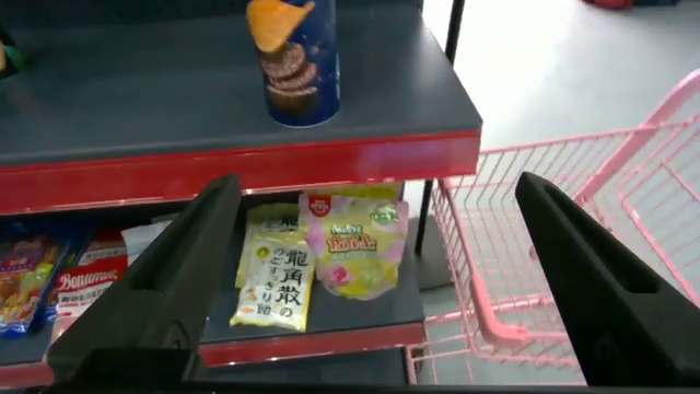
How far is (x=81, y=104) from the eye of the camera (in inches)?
13.81

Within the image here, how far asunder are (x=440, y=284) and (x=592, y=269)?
1144 mm

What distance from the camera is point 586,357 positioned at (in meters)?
0.088

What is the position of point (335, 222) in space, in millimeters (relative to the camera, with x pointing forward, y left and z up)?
(559, 18, -38)

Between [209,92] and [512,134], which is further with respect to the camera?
[512,134]

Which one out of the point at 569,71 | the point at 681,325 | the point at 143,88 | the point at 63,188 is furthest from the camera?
the point at 569,71

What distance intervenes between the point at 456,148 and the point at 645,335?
0.832ft

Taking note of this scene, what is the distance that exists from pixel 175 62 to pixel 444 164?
0.322m

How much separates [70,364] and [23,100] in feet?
1.404

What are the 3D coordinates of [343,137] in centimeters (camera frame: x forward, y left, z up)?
(29.9, 0.2, 5.1)

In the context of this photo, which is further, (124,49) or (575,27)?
(575,27)

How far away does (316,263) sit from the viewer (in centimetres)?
60.8

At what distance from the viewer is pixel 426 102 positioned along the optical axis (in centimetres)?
32.7

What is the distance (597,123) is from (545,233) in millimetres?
2170

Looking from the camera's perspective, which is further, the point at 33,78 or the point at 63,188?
the point at 33,78

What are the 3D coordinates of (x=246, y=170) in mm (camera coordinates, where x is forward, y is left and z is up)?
(301, 84, 24)

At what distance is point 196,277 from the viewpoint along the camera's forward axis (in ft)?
0.298

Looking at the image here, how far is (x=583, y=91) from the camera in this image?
2.028 m

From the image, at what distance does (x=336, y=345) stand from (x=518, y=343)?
1.083ft

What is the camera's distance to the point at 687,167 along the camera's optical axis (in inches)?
62.71

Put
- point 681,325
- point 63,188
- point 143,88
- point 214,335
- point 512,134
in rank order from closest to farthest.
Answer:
point 681,325 → point 63,188 → point 143,88 → point 214,335 → point 512,134

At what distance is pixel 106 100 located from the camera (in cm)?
35.6

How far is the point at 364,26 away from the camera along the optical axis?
0.450 m
